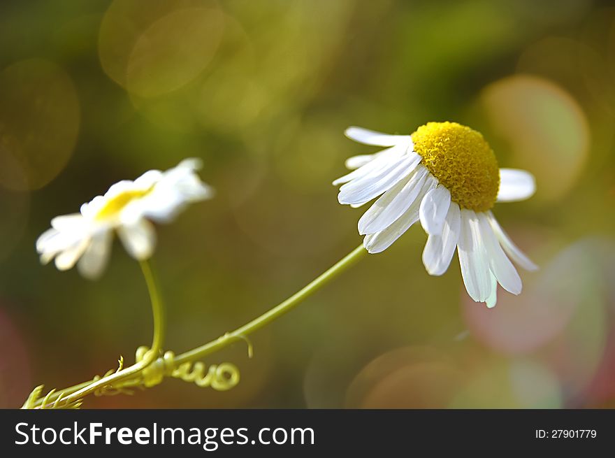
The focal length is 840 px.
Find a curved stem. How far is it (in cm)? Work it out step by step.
Pixel: (274, 310)
Opposite edges: (177, 365), (366, 253)
Size in the image = √((366 − 177)² + (365 − 253)²) = 220 px
Physical size ≈ 1.6 cm
Distance = focal length × physical size / size in the image = 840 × 1.6 / 220 = 6.1 cm
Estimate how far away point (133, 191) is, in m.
0.066
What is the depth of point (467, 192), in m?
0.070
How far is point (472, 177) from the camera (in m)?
0.071
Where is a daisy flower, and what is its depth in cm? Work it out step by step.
Pixel: (439, 202)
Opposite edges: (346, 132), (534, 269)
Size in the image = √((534 − 346)² + (269 − 132)²) = 233 px
Physical size ≈ 2.0 cm
Distance = focal length × physical size / size in the image = 840 × 2.0 / 233 = 7.2 cm
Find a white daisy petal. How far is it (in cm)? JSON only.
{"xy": [473, 258], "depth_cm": 6.9}
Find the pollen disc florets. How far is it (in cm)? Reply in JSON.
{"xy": [460, 163], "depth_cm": 7.0}
